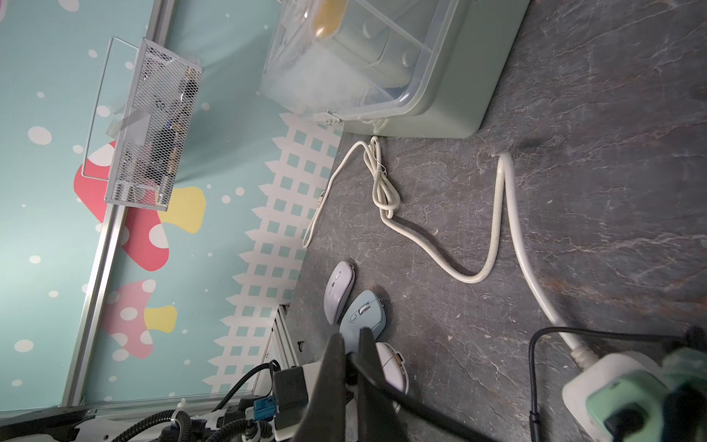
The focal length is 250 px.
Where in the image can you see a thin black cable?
(421, 405)

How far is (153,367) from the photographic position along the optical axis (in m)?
0.638

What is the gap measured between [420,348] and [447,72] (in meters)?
0.283

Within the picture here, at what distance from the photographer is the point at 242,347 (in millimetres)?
731

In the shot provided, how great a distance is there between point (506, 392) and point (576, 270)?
11.3cm

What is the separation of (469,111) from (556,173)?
10.2cm

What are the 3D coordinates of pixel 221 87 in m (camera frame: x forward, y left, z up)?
(0.570, 0.289, 0.272)

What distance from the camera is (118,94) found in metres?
0.492

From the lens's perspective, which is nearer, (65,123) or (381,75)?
(381,75)

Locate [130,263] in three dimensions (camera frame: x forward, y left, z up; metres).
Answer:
(0.569, 0.499, -0.107)

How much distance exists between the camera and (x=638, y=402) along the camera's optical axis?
0.105m

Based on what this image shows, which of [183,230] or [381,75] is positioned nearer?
[381,75]

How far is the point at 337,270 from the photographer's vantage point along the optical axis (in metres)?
0.464

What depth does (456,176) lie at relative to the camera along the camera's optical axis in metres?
0.309

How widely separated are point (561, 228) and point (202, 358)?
0.838 meters

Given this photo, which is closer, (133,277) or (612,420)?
(612,420)

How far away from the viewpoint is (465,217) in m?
0.285

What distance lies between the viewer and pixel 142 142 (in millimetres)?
411
